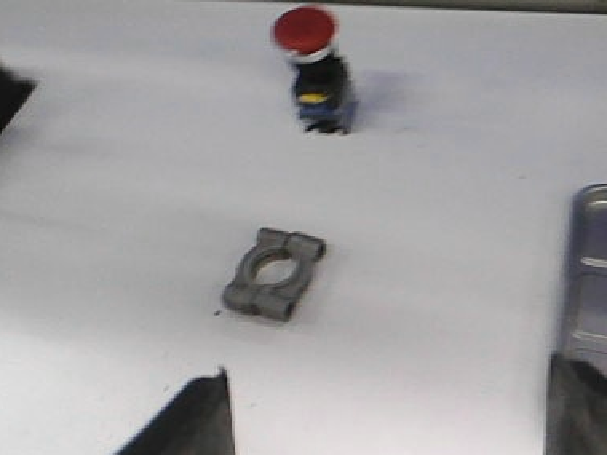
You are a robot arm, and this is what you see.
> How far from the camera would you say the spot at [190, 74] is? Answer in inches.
22.3 inches
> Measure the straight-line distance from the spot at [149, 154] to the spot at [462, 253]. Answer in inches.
8.7 inches
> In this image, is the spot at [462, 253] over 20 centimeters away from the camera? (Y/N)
Y
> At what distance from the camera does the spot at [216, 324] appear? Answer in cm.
43.0 centimeters
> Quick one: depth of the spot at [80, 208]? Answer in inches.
19.9 inches
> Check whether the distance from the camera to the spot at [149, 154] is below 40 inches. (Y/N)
Y
